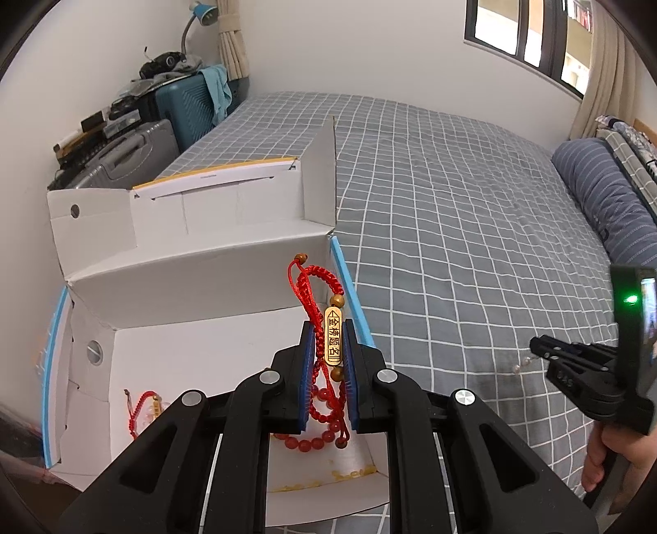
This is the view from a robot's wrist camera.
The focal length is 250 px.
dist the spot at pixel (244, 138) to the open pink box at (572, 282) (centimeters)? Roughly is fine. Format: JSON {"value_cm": null}
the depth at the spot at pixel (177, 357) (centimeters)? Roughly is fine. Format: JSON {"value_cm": 26}
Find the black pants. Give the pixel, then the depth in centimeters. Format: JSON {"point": null, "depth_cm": null}
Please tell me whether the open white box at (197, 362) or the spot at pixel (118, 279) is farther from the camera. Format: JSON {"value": "open white box at (197, 362)"}
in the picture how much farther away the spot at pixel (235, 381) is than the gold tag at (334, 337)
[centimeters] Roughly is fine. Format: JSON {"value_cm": 14}
